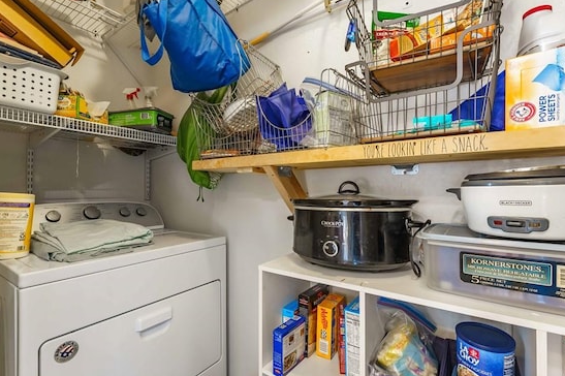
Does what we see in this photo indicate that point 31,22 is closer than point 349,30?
No

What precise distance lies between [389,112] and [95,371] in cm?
135

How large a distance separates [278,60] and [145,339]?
52.9 inches

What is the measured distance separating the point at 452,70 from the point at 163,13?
0.92 meters

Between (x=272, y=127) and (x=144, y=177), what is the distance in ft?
4.03

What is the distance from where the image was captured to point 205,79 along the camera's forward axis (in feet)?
3.47

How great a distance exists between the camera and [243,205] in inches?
58.1

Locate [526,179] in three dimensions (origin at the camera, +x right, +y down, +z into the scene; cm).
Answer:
(52, -2, 61)

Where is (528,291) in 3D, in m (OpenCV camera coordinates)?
(0.54, 0.23, 0.62)

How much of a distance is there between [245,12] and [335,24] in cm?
56

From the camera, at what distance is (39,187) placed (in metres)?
1.41

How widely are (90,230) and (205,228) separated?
2.03 ft

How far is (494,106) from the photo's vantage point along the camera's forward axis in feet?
2.41

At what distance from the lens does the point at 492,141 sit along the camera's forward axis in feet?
2.11

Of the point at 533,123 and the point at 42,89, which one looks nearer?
the point at 533,123

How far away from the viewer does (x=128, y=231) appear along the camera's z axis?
1125mm

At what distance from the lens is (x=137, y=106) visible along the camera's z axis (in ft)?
5.23

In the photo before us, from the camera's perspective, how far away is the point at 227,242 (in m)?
1.53

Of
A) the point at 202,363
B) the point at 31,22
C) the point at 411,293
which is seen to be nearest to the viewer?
the point at 411,293

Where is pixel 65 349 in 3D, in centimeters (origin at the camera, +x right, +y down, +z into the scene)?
(-68, 51, 87)

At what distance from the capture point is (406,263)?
2.91 ft

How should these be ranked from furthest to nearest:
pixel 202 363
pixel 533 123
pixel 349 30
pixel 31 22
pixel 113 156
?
1. pixel 113 156
2. pixel 202 363
3. pixel 31 22
4. pixel 349 30
5. pixel 533 123

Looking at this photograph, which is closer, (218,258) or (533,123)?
(533,123)
